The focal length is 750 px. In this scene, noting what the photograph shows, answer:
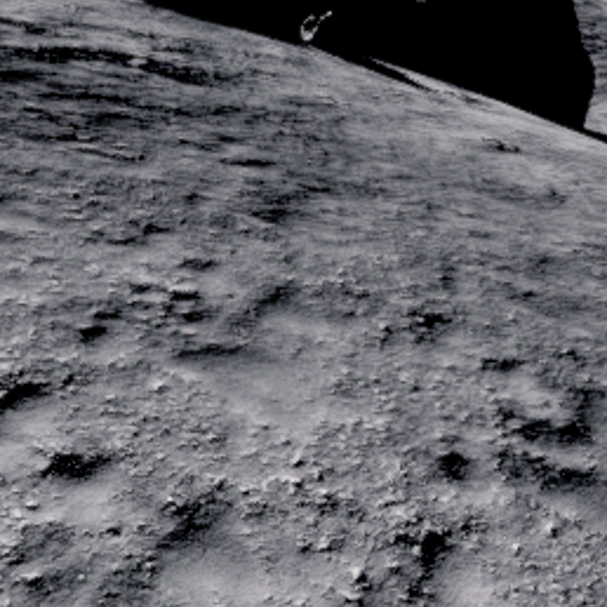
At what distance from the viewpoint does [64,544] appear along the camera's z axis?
594 cm

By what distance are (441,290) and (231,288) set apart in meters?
3.39

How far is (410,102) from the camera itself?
20359mm

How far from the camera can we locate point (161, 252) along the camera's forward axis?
1015 cm

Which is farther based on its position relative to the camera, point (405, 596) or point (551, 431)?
point (551, 431)

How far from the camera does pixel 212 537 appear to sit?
21.3ft

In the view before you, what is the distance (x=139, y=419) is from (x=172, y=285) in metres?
2.60

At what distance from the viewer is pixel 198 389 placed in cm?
804

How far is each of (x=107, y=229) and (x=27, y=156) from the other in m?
2.33

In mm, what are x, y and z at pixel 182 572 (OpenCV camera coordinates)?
(-1003, 2133, 6101)

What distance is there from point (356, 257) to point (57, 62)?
820 cm

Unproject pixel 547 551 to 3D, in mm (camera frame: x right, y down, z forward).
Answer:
(2221, 2304, 7684)

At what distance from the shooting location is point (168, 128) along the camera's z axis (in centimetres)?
1388

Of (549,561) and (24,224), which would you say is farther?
(24,224)

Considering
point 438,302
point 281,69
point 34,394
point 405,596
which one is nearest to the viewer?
point 405,596

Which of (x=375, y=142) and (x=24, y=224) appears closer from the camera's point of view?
(x=24, y=224)

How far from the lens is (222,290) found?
32.3 ft

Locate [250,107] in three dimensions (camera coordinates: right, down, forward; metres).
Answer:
(-1.22, -4.31, 16.15)

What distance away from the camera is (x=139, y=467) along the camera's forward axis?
6.87 m

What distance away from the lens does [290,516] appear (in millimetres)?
6983

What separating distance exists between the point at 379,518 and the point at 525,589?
1350 mm

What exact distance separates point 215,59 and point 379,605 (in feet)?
49.1

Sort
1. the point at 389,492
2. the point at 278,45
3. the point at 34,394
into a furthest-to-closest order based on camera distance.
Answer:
the point at 278,45
the point at 389,492
the point at 34,394
